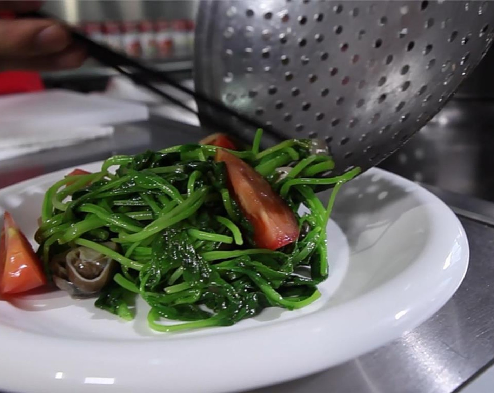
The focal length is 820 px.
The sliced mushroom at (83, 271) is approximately 34 millimetres in width.
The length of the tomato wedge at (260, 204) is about 62 millimetres.
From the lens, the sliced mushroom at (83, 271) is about 435 millimetres away.
